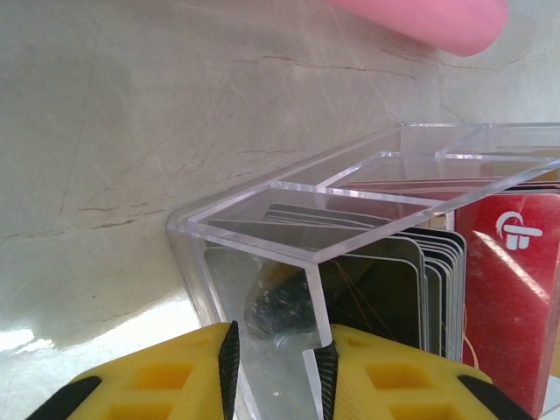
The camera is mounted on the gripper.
Prompt: The spot at pixel (335, 366) or the spot at pixel (109, 233): which one is nearer the camera? Reply in plain English.
Response: Should be the spot at pixel (335, 366).

Prompt: Depth reading at the spot at pixel (59, 317)? No need to be exact. Reply in plain English.
Response: Roughly 9 cm.

Prompt: Which is farther out, the spot at pixel (337, 164) or the spot at pixel (480, 173)? Reply in plain English.
Response: The spot at pixel (337, 164) is further.

Prompt: What depth would a depth sensor at the camera report for the spot at pixel (62, 39)? No need to be exact. Reply in plain English.
Response: Around 7 cm.

Prompt: I'd like the distance from the camera to the spot at pixel (214, 334). No need to be exact. Reply in plain English.
Response: It's 8 cm away.

